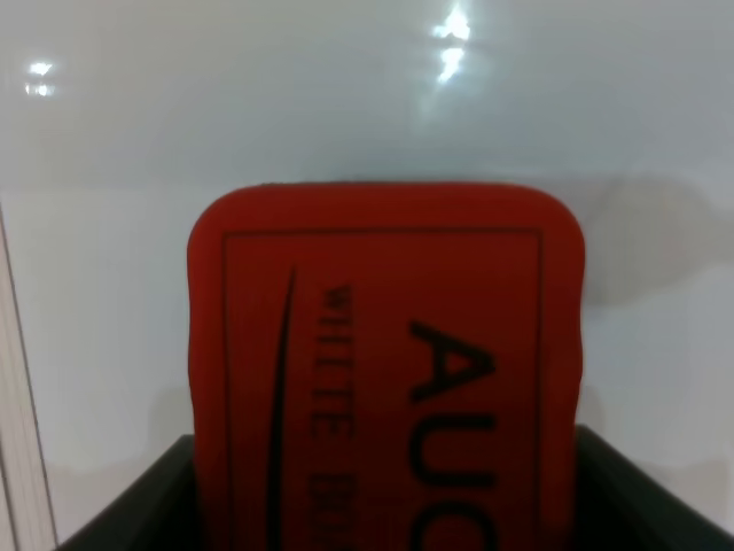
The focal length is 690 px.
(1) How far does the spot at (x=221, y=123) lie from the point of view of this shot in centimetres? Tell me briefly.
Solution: Depth: 13 cm.
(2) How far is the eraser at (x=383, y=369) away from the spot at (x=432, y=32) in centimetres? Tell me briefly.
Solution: They're about 7 cm apart.
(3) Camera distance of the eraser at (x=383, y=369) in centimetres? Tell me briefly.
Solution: Roughly 9 cm from the viewpoint.
